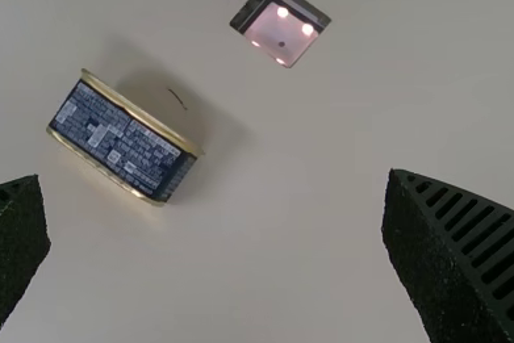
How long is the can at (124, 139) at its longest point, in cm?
~9 cm.

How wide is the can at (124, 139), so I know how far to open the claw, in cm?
~5 cm.

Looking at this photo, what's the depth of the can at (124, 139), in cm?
~34 cm.

